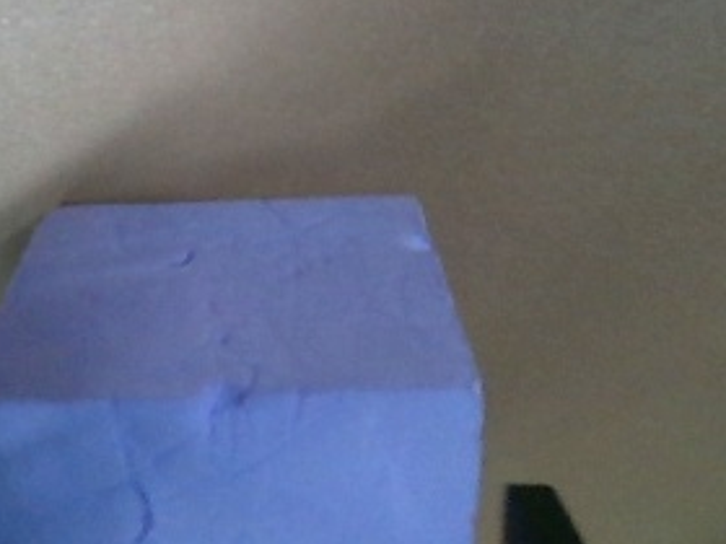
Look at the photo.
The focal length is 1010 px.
Compare the depth of point <330, 27> and point <501, 314>; which is closer to the camera? Answer: point <330, 27>
Distance from point <185, 180> to point <618, 58>? (in millimeters) Roughly is fine. Leave out the unit. Answer: 72
Can you tell if point <185, 180> is more than 340mm away from the camera? (Y/N) Answer: N.
